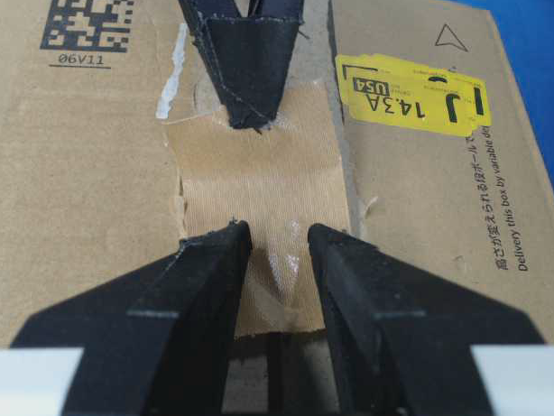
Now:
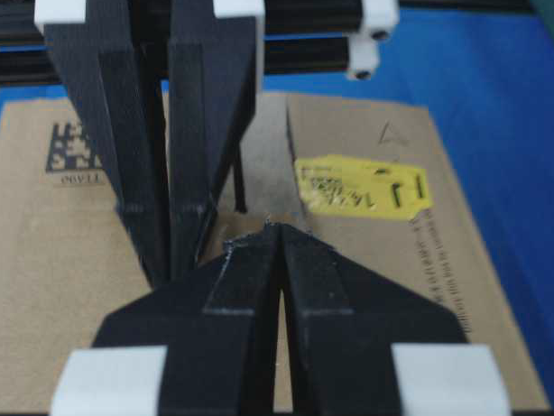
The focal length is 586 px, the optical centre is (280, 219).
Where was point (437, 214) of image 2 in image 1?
[496, 133]
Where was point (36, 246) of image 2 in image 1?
[25, 134]
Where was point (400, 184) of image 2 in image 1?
[456, 95]
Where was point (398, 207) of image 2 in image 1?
[453, 121]
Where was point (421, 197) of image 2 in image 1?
[480, 112]
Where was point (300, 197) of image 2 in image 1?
[340, 98]
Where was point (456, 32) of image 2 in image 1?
out of view
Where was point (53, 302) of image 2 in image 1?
[42, 200]
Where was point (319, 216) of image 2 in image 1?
[361, 122]
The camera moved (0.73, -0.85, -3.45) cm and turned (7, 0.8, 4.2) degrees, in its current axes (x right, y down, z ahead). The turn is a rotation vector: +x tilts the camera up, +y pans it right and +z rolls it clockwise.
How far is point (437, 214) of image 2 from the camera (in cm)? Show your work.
In image 1: (496, 133)
Lens distortion: small
Corrected for the turn = (496, 133) rotated by (-7, -0.8, -4.2) degrees = (480, 190)
Parallax in x = 480 - 437 = 43 px
Pixels from centre = 480 - 280 = 200 px
Depth = (focal length * move right - pixels from centre * move ahead) / parallax = (586 * 0.73 - 200 * (-3.45)) / 43 = (427.78 - (-690)) / 43 = 1117.78 / 43 = 26.0 cm
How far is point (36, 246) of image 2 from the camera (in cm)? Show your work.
In image 1: (25, 134)
Lens distortion: small
Corrected for the turn = (25, 134) rotated by (-7, -0.8, -4.2) degrees = (14, 225)
Parallax in x = 14 - 36 = -22 px
Pixels from centre = 14 - 280 = -266 px
Depth = (focal length * move right - pixels from centre * move ahead) / parallax = (586 * 0.73 - (-266) * (-3.45)) / (-22) = (427.78 - 917.7) / (-22) = -489.92 / (-22) = 22.3 cm
